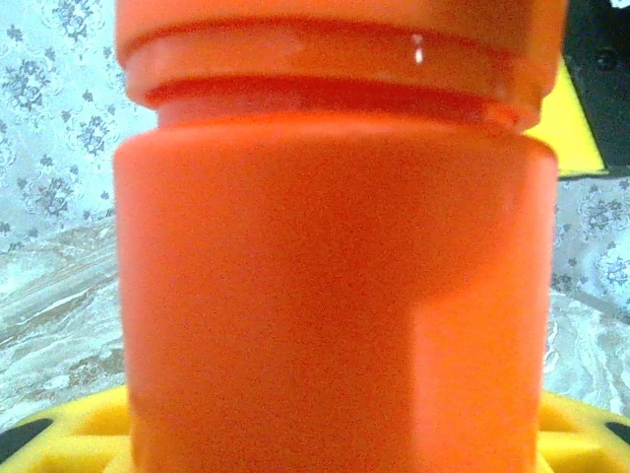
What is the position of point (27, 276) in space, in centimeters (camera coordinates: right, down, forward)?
(-30.3, 4.1, 39.5)

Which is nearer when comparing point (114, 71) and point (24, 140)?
point (24, 140)

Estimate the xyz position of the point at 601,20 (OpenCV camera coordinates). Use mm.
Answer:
(75, -57, 101)

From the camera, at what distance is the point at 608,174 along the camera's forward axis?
0.357 ft

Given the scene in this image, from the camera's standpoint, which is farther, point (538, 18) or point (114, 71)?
point (114, 71)

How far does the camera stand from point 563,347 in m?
0.440

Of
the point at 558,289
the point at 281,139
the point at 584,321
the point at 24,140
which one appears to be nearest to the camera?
the point at 281,139

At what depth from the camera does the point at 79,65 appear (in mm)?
420

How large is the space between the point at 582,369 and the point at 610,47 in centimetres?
42.5

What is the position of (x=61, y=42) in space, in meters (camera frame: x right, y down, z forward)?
(-0.268, -0.202, 0.397)

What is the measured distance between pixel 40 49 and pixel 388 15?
1.573 ft

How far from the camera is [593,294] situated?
0.574 metres

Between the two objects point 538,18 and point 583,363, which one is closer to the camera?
point 538,18

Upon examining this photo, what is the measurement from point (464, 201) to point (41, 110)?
49.9 centimetres

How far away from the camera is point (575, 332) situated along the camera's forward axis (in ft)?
1.524

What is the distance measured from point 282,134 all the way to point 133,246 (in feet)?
0.080

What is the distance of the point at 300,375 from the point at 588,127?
0.345ft

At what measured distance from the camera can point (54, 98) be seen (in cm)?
41.4

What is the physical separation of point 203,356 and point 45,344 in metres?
0.376

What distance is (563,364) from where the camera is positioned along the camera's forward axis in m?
0.417

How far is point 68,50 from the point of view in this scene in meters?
0.405

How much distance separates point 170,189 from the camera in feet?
0.146

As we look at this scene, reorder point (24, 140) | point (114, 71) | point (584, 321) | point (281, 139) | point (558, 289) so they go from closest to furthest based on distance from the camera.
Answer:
point (281, 139) < point (24, 140) < point (114, 71) < point (584, 321) < point (558, 289)
